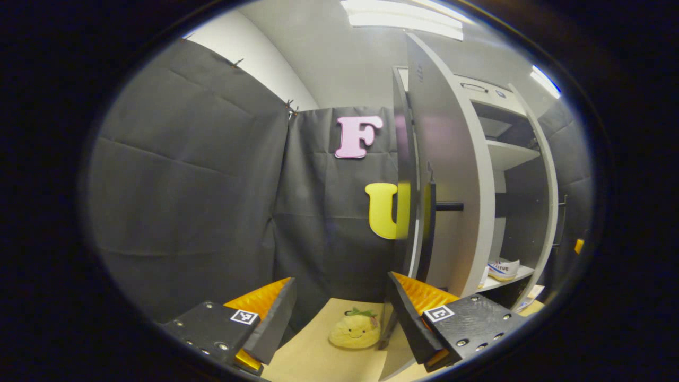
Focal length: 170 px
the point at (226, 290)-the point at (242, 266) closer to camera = the point at (226, 290)
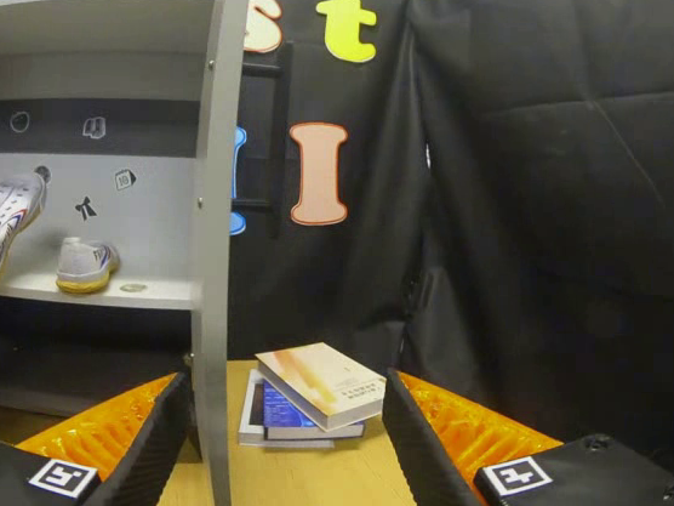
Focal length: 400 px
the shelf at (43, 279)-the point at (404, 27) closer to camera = the shelf at (43, 279)
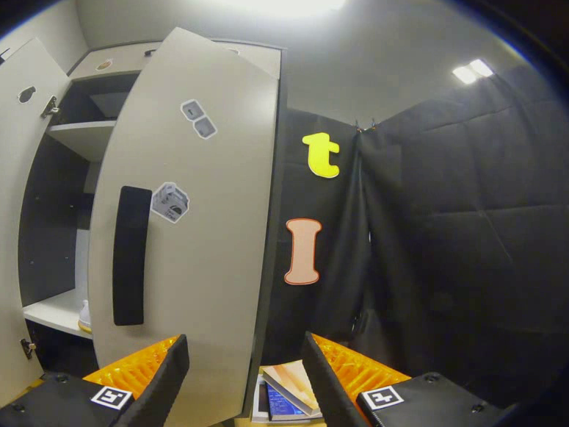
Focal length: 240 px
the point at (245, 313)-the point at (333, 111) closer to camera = the point at (245, 313)
